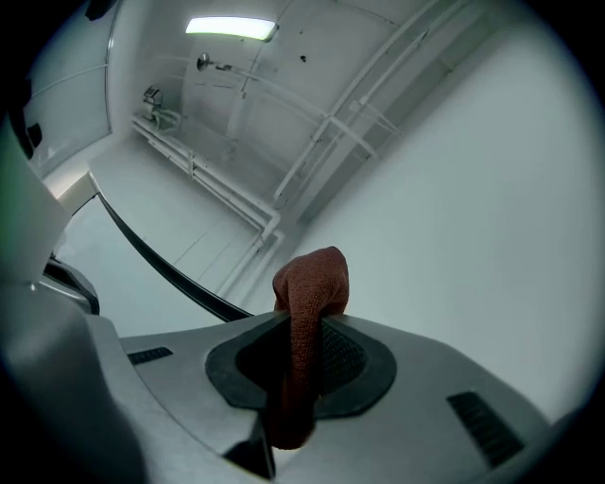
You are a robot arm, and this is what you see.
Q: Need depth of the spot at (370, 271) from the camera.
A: 43.6 cm
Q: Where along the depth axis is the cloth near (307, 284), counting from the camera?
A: 10.0 cm
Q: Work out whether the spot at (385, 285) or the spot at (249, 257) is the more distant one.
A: the spot at (249, 257)
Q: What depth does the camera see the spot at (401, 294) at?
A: 28.8 cm
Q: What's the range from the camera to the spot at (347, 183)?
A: 156.2 cm
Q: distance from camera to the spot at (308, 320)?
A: 8.9 cm
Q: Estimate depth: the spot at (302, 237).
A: 200.8 cm
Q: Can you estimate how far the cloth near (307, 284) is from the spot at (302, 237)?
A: 191.0 cm
